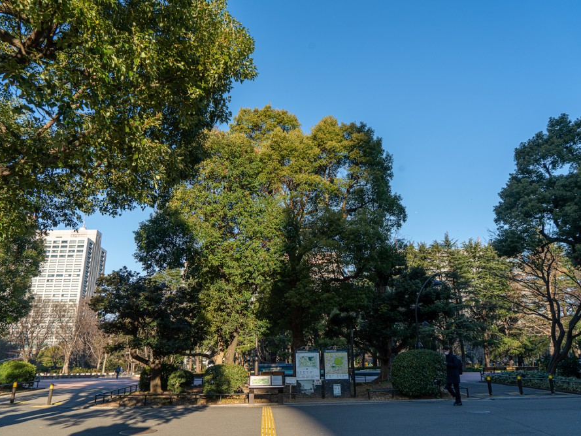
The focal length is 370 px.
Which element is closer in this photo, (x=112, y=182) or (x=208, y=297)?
(x=112, y=182)

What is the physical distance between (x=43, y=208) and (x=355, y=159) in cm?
1860

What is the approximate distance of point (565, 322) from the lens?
1471 inches

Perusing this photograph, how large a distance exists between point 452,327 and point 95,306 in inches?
1306

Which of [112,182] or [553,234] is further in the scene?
[553,234]

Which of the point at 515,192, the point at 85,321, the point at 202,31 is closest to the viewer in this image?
the point at 202,31

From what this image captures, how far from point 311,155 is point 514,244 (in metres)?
12.8

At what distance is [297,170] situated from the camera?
22970 mm

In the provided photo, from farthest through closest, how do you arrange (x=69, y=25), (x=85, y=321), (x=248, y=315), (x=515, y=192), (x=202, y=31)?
(x=85, y=321) > (x=515, y=192) > (x=248, y=315) > (x=202, y=31) > (x=69, y=25)

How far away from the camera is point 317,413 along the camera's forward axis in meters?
12.9

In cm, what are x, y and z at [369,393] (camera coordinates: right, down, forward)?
(361, 807, 1737)

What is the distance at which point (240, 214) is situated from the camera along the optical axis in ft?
65.3

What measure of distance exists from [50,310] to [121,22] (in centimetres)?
5577

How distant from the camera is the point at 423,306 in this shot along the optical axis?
999 inches

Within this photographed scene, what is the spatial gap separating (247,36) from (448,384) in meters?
12.6

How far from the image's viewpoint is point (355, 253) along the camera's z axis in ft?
69.5

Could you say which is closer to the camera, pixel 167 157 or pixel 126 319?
pixel 167 157

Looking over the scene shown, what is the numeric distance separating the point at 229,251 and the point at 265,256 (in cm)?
191

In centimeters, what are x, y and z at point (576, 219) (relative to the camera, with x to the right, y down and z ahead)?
(1477, 10, 1996)

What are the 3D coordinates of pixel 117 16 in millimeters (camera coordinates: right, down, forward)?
(-3769, -4405, 8032)

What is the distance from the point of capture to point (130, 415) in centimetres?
1316

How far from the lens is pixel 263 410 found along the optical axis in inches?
565

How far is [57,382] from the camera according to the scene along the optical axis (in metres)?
35.1
